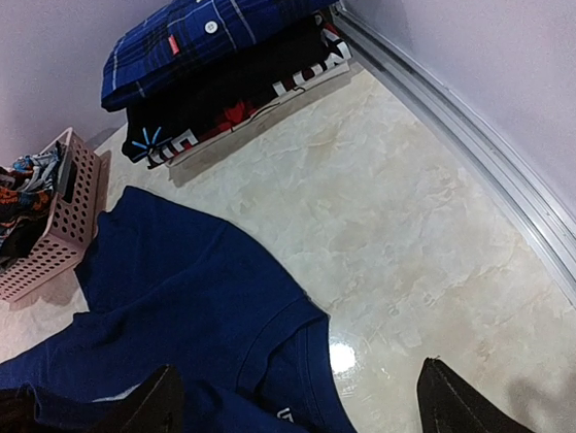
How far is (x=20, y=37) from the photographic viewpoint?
0.383 m

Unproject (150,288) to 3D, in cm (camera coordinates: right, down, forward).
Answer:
(-14.9, 7.8, 35.8)

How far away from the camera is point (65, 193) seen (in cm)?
42.0

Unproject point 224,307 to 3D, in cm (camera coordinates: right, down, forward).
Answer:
(-5.8, 8.3, 31.1)

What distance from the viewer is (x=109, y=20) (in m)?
0.433

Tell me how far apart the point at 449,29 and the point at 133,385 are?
480 millimetres

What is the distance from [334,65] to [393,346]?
292mm

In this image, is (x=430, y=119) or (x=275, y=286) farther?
(x=430, y=119)

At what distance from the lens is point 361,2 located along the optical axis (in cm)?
42.4

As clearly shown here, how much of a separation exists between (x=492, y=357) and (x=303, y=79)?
1.057 ft

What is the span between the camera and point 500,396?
0.191 m

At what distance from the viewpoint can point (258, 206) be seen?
13.81 inches

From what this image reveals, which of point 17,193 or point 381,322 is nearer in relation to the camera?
point 381,322

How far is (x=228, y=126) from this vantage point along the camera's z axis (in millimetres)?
392

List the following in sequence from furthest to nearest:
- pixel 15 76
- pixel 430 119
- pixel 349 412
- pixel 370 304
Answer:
pixel 15 76 → pixel 430 119 → pixel 370 304 → pixel 349 412

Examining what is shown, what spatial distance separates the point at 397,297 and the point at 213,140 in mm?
287

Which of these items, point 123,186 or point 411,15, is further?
point 123,186

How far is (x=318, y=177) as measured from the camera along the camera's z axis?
336 mm

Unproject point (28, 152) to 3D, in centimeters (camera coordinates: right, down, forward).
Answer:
(-48.9, -11.6, 53.0)

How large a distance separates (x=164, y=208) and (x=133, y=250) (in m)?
0.063

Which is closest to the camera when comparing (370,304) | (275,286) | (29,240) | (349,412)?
(349,412)

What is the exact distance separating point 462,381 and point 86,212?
1.675 feet

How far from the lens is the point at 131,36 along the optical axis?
0.376m
